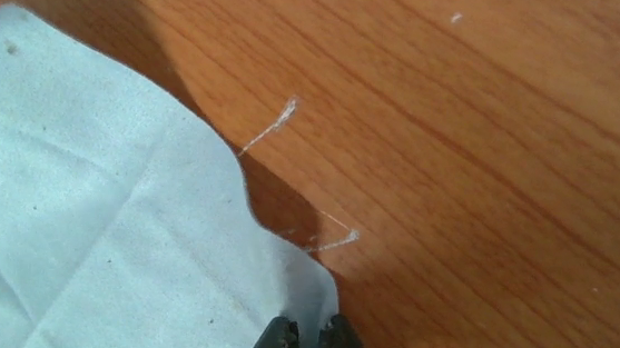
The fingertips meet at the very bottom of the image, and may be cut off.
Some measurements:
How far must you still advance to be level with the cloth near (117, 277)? 2 centimetres
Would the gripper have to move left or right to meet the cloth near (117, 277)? left
